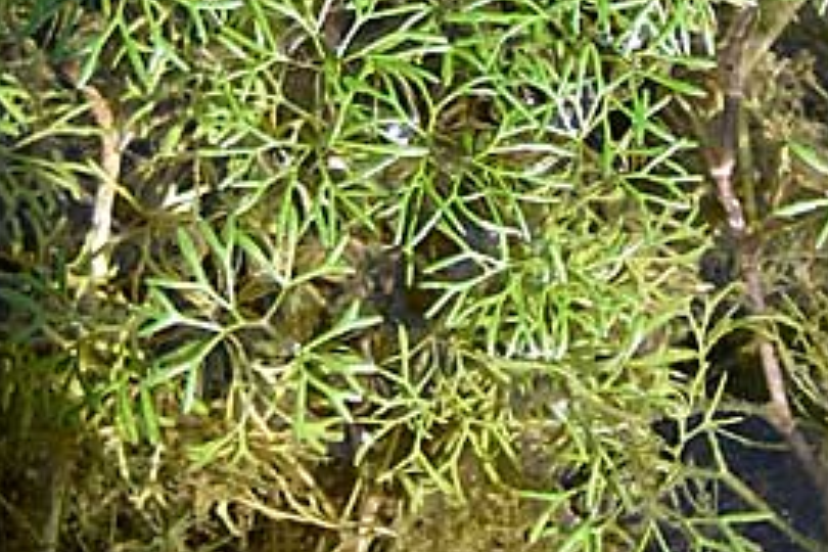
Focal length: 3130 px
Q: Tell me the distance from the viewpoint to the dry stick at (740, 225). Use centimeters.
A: 77.2 centimeters.
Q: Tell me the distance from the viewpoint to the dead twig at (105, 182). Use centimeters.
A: 74.4 centimeters.
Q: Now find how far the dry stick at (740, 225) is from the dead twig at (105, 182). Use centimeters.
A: 15.6 centimeters.
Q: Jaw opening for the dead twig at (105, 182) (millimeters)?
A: 4 millimeters.
